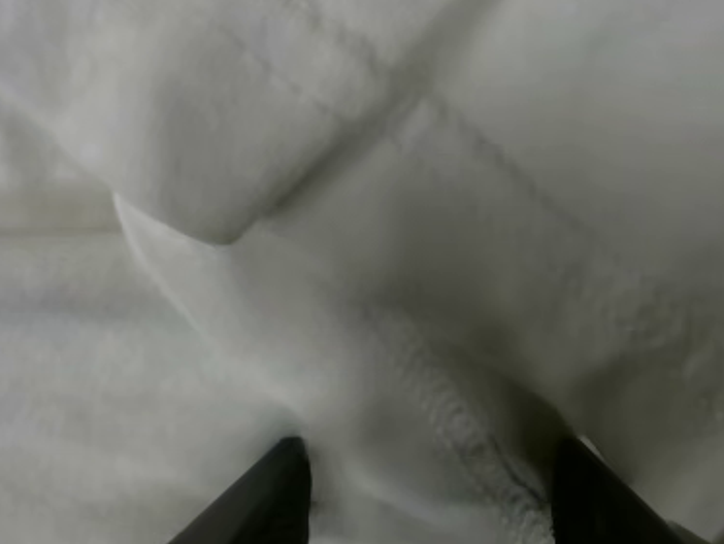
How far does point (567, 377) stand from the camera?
0.09 m

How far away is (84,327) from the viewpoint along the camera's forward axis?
8.8 centimetres

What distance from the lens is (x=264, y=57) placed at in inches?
2.71

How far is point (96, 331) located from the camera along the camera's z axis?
0.09 metres

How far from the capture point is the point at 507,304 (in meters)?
0.09

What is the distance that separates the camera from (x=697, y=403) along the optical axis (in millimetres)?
92

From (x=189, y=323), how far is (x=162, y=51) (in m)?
0.04

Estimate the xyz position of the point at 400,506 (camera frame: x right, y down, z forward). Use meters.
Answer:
(0.006, 0.036, 0.097)

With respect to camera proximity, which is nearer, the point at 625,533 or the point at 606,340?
the point at 625,533

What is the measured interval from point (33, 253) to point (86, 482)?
0.125ft

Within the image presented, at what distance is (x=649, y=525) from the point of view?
0.212 ft

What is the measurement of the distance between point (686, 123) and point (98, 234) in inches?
2.96

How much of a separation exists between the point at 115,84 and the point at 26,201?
0.02 m

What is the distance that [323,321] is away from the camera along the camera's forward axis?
0.274ft

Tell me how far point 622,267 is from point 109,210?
0.220ft

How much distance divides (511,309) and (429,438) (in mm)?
22

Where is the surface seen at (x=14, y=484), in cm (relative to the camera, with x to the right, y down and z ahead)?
(-5.1, 3.2, 10.1)

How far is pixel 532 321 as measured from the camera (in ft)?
0.28

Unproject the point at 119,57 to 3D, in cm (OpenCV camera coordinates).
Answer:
(-2.6, -2.3, 7.1)

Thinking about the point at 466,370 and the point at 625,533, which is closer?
the point at 625,533
